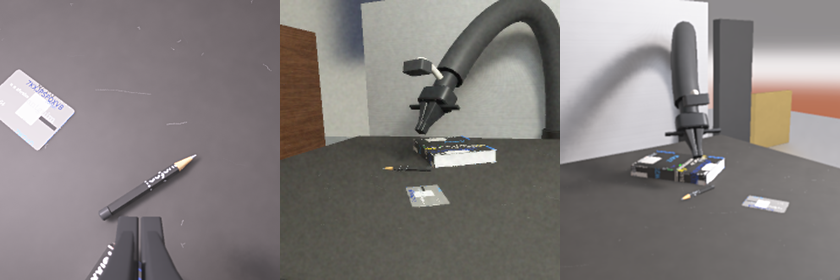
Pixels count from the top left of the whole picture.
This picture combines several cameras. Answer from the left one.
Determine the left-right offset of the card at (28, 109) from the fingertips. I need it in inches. 4.5 in to the left.
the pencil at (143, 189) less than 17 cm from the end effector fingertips Yes.
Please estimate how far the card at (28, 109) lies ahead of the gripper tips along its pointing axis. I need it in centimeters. 13.3 cm.
